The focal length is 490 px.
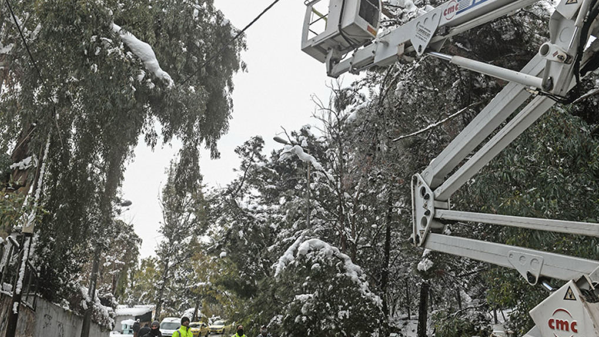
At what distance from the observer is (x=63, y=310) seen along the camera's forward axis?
14086mm

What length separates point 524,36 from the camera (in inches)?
429

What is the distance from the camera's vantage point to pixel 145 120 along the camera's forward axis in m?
14.0

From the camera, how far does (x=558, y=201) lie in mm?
8078

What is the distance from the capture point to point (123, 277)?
27707mm

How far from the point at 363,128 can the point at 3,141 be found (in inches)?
360

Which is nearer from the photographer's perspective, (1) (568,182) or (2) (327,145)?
(1) (568,182)

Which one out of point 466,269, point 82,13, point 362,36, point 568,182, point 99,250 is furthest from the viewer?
point 99,250

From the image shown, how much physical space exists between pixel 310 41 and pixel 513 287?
227 inches

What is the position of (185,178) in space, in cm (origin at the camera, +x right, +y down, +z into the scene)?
(-363, 33, 1565)

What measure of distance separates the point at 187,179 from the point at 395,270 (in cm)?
874

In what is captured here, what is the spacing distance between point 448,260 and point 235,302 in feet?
44.1

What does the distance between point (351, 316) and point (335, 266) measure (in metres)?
1.34

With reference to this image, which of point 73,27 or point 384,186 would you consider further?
point 384,186

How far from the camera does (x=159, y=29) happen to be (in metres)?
13.6

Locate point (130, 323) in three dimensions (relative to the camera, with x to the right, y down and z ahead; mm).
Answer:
(-13609, 12496, 39677)

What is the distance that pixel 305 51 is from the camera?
22.8ft

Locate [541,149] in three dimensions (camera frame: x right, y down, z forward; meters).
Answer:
(4.24, -0.33, 8.40)

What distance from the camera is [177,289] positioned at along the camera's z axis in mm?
40627

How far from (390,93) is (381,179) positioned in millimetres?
3364

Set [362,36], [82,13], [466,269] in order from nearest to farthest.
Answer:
[362,36]
[82,13]
[466,269]

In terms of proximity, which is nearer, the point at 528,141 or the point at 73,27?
the point at 528,141

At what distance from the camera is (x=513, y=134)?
4841 mm
